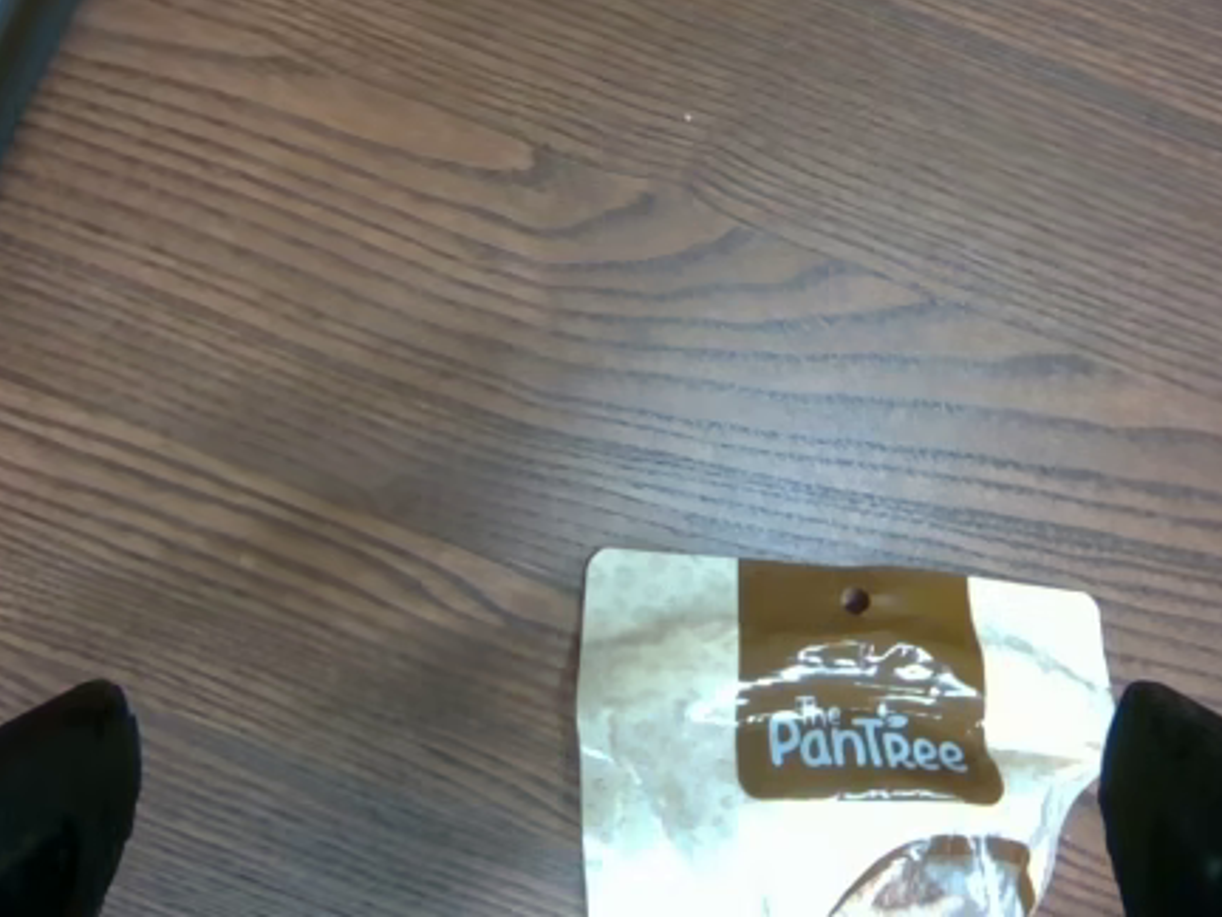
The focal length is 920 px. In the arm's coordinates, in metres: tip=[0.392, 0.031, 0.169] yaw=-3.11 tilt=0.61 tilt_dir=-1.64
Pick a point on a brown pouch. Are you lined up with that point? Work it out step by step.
Brown pouch: pixel (844, 720)
Spot straight below the gripper: (556, 612)
Gap right in the image ≈ 0.077 m
Gap up in the image ≈ -0.026 m
Image right, in the arm's axes = (cos(yaw), sin(yaw)) = (cos(-3.11), sin(-3.11)) = (-1.000, -0.032)
Image up, in the arm's axes = (-sin(yaw), cos(yaw)) = (0.032, -1.000)
Move = gap right × image right + gap up × image up = 0.077 × (-1.000, -0.032) + (-0.026) × (0.032, -1.000) = (-0.078, 0.024) m
Goal = tip + move = (0.392, 0.031) + (-0.078, 0.024) = (0.314, 0.055) m
Distance to move = √((-0.078)² + 0.024²) = 0.082 m
Lined up (within 0.02 m)? 0.082 ≥ 0.02, so no
